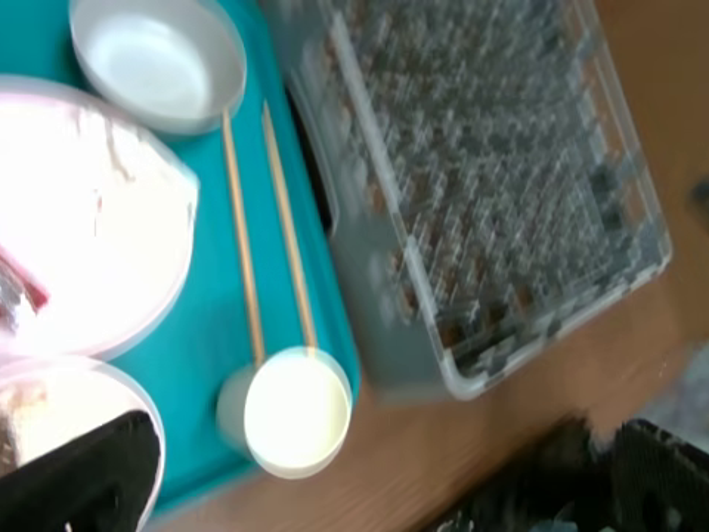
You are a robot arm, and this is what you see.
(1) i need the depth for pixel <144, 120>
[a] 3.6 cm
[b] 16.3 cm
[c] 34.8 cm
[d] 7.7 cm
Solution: c
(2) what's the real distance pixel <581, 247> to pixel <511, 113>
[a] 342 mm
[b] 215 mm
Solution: b
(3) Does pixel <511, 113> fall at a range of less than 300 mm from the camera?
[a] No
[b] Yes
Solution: a
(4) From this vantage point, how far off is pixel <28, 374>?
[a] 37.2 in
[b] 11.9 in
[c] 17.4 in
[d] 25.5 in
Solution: b
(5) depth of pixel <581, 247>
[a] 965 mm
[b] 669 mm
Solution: b
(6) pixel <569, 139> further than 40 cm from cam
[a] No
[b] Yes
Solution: b
